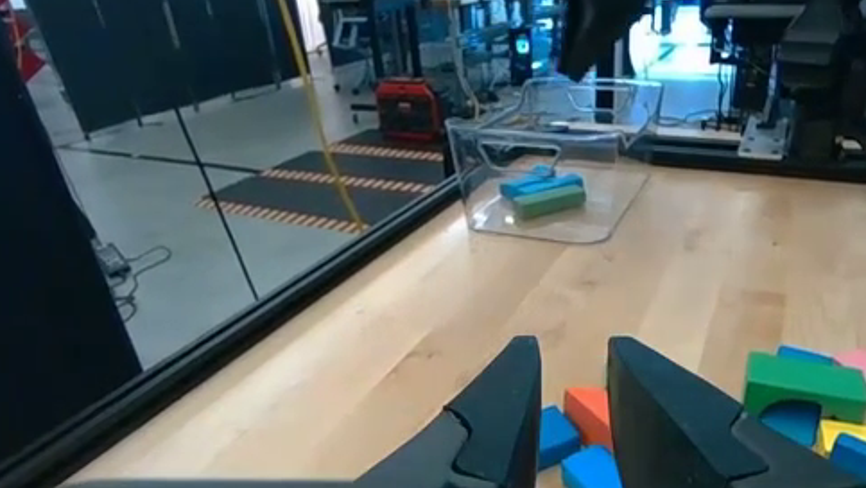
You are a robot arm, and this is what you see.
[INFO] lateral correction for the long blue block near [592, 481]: Right.
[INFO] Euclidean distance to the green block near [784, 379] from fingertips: 9.8 in.
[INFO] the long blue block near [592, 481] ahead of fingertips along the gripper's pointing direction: 5.1 in.
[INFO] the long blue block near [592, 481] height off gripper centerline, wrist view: 5.3 in down.
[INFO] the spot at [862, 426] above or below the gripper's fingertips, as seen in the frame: Below.
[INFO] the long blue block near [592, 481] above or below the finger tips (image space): Below.
